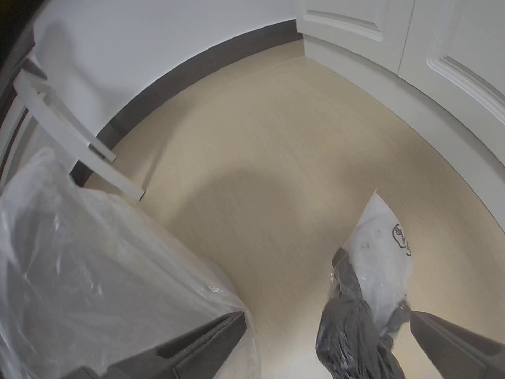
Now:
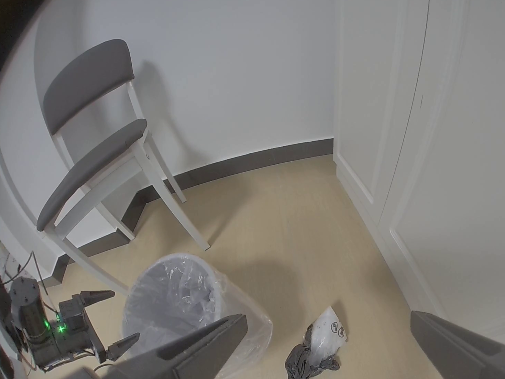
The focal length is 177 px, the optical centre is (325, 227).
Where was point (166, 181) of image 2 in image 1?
[91, 147]
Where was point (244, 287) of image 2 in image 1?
[200, 226]
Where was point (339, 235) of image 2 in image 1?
[336, 109]
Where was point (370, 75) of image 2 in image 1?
out of view
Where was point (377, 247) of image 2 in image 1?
[397, 116]
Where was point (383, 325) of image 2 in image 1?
[450, 221]
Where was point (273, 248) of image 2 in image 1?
[234, 152]
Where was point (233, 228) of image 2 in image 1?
[171, 154]
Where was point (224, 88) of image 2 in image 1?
out of view
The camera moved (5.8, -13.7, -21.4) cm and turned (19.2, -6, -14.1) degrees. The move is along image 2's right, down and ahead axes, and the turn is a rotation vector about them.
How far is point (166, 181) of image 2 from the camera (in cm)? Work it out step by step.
In image 1: (91, 147)
Lens distortion: too large to triangulate
Depth by eye ≈ 71.5 cm
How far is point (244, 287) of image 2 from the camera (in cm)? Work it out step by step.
In image 1: (200, 226)
Lens distortion: too large to triangulate
Depth by eye ≈ 48.8 cm
